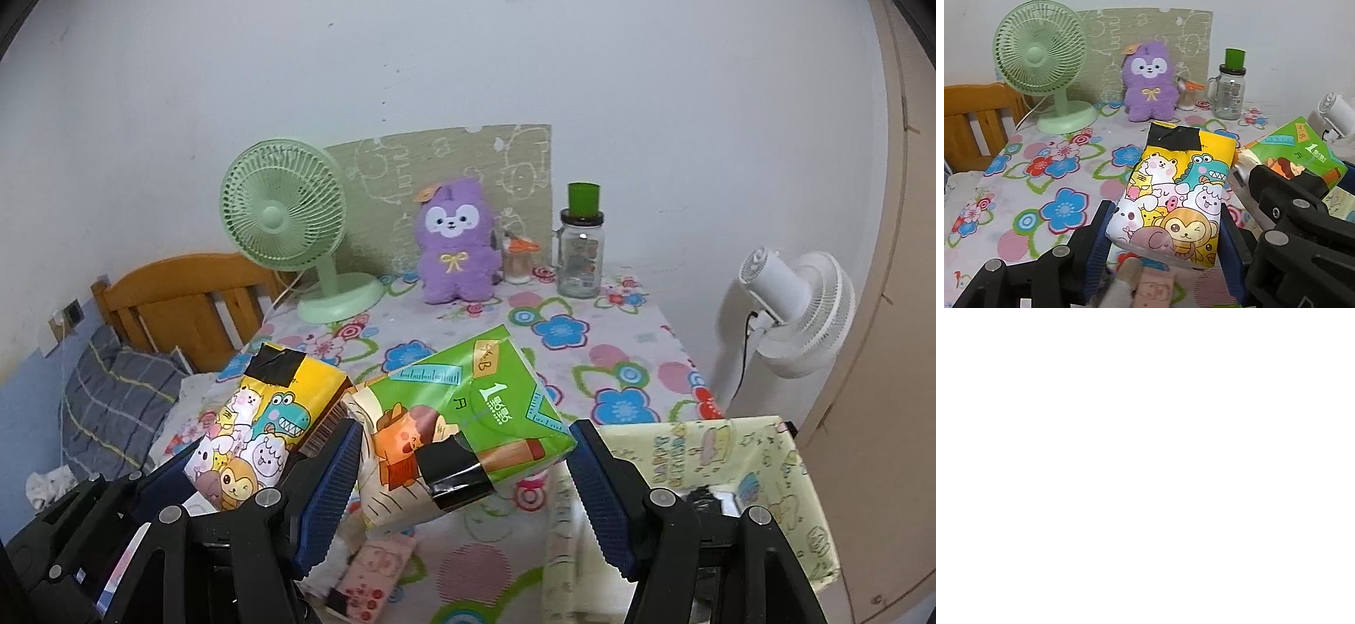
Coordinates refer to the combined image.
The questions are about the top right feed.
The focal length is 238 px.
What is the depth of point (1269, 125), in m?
0.610
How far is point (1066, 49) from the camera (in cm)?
42.1
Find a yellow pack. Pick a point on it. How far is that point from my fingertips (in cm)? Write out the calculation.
Where the fingertips would meet: at (1161, 207), depth ≈ 13.1 cm
Yellow pack: at (1174, 196), depth ≈ 10.7 cm
Ahead = object depth − fingertip depth = 10.7 − 13.1 = -2.4 cm
Right of the fingertips ≈ 0.6 cm
Down from the fingertips ≈ -1.1 cm
Distance = √(ahead² + right² + down²) = √((-2.4)² + 0.6² + (-1.1)²) = 2.7 cm
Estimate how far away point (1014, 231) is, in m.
0.301
